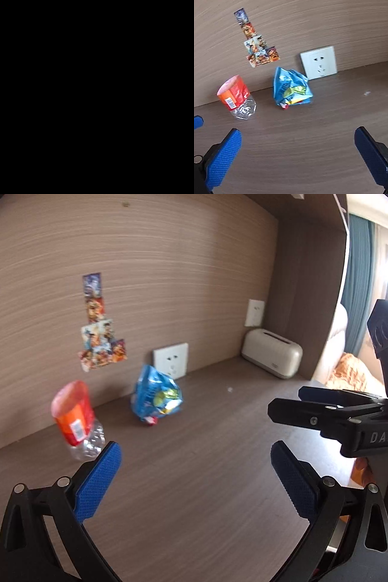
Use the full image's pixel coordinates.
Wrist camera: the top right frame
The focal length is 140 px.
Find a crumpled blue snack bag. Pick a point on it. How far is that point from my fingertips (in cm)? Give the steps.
Where the fingertips would meet: at (298, 129), depth ≈ 12.9 cm
Crumpled blue snack bag: at (291, 88), depth ≈ 30.3 cm
Ahead = object depth - fingertip depth = 30.3 - 12.9 = 17.4 cm
Right of the fingertips ≈ -1.5 cm
Down from the fingertips ≈ -4.2 cm
Distance = √(ahead² + right² + down²) = √(17.4² + (-1.5)² + (-4.2)²) = 18.0 cm
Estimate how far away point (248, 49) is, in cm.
33.9
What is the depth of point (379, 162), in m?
0.07
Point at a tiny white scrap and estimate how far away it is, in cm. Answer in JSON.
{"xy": [367, 93], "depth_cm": 29.7}
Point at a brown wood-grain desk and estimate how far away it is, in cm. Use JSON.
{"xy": [320, 158], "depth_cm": 22.1}
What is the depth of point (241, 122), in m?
0.34
